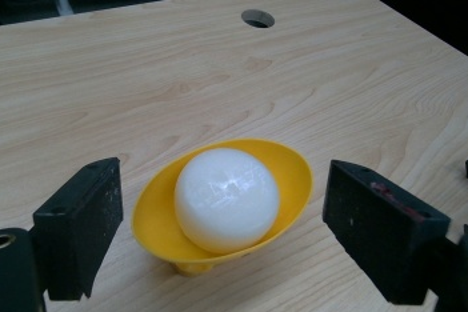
the white ball measured width (m): 0.063
the small yellow plastic chick-faced bowl distance to camera (m): 0.180
